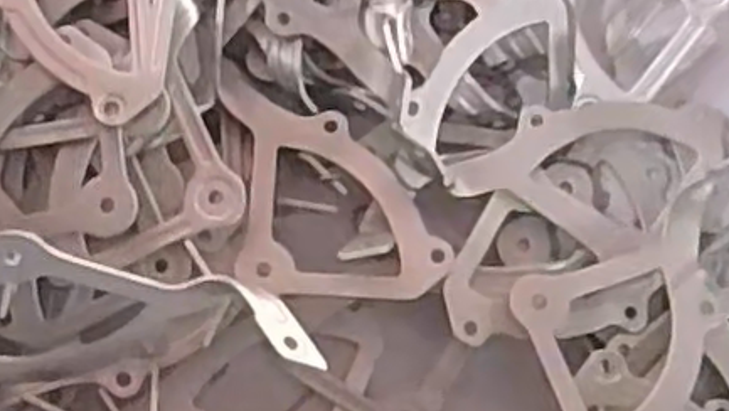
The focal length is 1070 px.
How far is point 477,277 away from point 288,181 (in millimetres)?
92

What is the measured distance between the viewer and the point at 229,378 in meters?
0.479

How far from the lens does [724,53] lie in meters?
0.522

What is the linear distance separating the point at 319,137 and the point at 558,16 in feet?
0.396

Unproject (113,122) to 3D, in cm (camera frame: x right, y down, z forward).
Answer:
(-10.2, -3.4, 43.3)

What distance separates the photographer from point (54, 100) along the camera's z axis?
0.446m

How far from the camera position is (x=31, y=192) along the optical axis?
45.2cm

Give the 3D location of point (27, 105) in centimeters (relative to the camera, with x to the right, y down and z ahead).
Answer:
(-14.2, -4.2, 44.5)

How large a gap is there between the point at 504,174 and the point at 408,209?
0.047 m

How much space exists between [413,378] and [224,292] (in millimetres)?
98

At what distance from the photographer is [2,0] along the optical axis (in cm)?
43.8

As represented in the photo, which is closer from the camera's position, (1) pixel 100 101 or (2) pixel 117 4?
(1) pixel 100 101

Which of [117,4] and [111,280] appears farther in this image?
[117,4]

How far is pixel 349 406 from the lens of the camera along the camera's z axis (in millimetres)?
470

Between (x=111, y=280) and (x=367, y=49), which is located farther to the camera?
(x=367, y=49)

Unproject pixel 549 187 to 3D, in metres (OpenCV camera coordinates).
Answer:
(0.082, -0.008, 0.484)

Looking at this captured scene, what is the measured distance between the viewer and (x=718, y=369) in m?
0.485

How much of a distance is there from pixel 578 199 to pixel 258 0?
0.169 meters

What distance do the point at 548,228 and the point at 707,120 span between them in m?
0.093

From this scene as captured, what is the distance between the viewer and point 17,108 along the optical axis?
445 millimetres

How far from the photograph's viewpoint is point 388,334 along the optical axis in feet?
1.580
